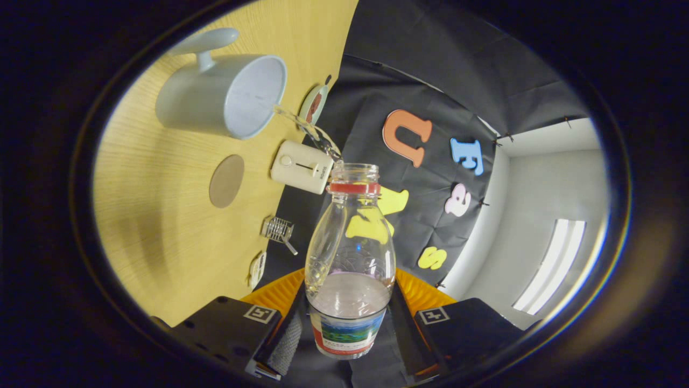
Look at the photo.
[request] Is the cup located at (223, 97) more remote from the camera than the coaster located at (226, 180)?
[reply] No
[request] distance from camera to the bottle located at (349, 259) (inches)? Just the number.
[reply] 3.6
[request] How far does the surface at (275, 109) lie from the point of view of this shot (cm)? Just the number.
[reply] 11.9
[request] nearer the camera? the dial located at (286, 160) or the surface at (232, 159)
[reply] surface at (232, 159)
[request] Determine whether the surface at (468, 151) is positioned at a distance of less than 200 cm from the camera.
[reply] Yes
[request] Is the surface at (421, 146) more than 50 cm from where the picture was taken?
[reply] Yes
